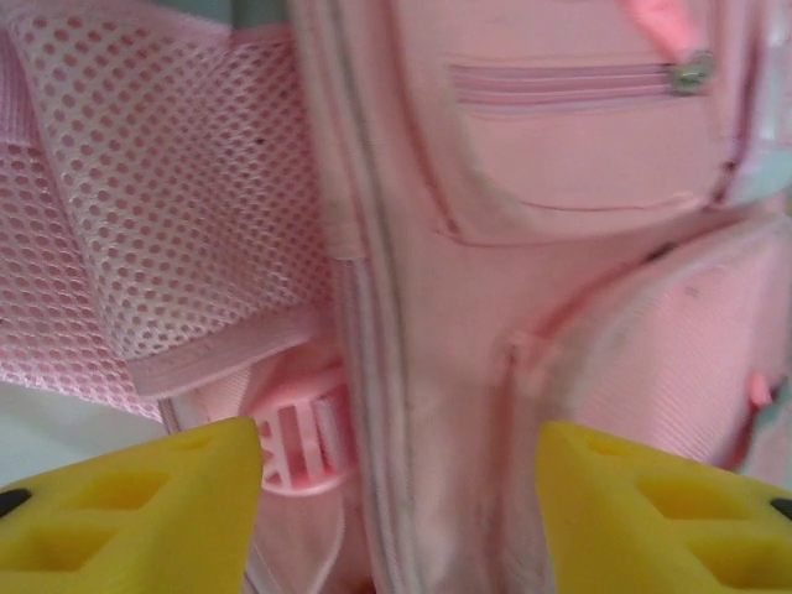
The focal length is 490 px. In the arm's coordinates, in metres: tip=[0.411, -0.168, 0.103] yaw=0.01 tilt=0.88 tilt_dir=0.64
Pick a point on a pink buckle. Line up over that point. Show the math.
Pink buckle: at (303, 433)
Going straight down, the gripper lands at: (278, 400)
Gap right in the picture ≈ 0.006 m
Gap up in the picture ≈ -0.010 m
Picture right, in the arm's axes = (cos(yaw), sin(yaw)) = (cos(0.01), sin(0.01)) = (1.000, 0.010)
Picture up, in the arm's axes = (-sin(yaw), cos(yaw)) = (-0.010, 1.000)
Move = gap right · picture right + gap up · picture up = 0.006 · (1.000, 0.010) + (-0.010) · (-0.010, 1.000) = (0.006, -0.010) m
New position = tip + move = (0.411, -0.168) + (0.006, -0.010) = (0.417, -0.178) m
Length of the move = √(0.006² + (-0.010)²) = 0.012 m
Lined up before the move (within 0.02 m)? 0.012 < 0.02, so yes
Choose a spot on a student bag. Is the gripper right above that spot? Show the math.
Student bag: at (558, 161)
Going straight down, the gripper lands at: (278, 400)
Gap right in the picture ≈ 0.052 m
Gap up in the picture ≈ 0.062 m
Picture right, in the arm's axes = (cos(yaw), sin(yaw)) = (cos(0.01), sin(0.01)) = (1.000, 0.010)
Picture up, in the arm's axes = (-sin(yaw), cos(yaw)) = (-0.010, 1.000)
Move = gap right · picture right + gap up · picture up = 0.052 · (1.000, 0.010) + 0.062 · (-0.010, 1.000) = (0.051, 0.063) m
New position = tip + move = (0.411, -0.168) + (0.051, 0.063) = (0.462, -0.105) m
Length of the move = √(0.051² + 0.063²) = 0.081 m
Lined up (within 0.02 m)? 0.081 ≥ 0.02, so no
